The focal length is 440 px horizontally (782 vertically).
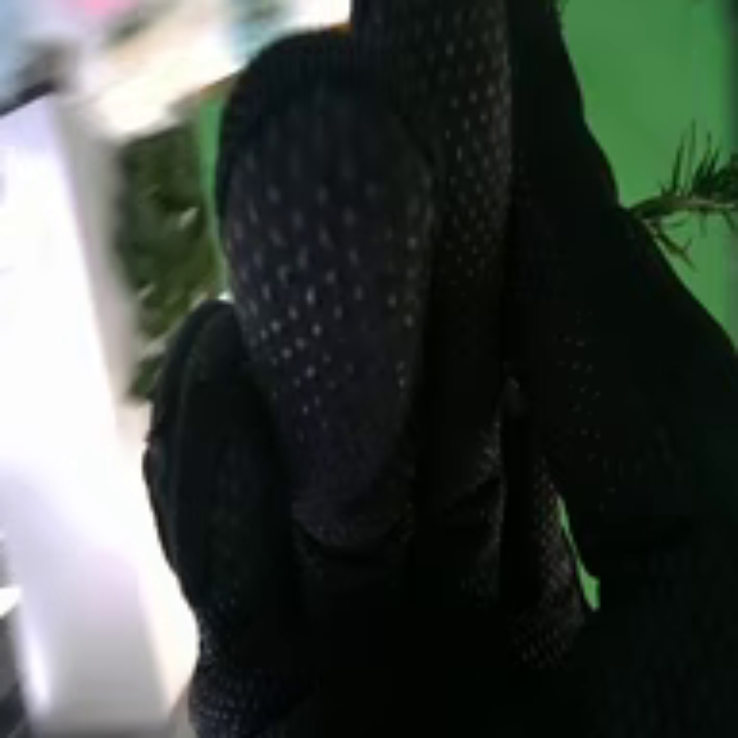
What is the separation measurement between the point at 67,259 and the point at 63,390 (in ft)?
1.52

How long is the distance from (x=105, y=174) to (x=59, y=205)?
0.29m

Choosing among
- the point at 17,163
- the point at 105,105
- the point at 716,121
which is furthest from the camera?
the point at 17,163

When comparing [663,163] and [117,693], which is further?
[117,693]

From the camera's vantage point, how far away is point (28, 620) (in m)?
3.00

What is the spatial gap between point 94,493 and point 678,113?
3.18 meters

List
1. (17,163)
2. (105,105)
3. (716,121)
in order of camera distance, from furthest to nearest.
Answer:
(17,163)
(716,121)
(105,105)

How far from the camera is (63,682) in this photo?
302.3cm

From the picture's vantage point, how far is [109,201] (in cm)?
284.4

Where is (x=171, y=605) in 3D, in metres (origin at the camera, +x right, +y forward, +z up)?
(-1.362, 3.058, -0.917)

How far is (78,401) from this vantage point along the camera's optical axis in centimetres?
276.0

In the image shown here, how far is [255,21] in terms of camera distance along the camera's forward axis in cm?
30.0

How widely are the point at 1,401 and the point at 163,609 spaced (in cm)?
123.4

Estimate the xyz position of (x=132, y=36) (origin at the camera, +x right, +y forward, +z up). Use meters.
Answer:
(-0.142, 0.265, 0.113)

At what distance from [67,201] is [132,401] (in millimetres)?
769

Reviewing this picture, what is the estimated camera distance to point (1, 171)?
2638mm

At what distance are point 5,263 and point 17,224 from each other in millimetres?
146

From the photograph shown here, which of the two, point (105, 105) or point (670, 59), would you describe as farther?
point (670, 59)

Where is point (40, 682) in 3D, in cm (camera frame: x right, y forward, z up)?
(-223.4, 305.6, -120.0)

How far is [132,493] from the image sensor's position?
2.85 meters

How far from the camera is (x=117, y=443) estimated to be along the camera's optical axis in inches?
109.38

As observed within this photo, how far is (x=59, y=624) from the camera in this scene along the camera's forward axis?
2.97m

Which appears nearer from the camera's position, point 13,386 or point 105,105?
point 105,105
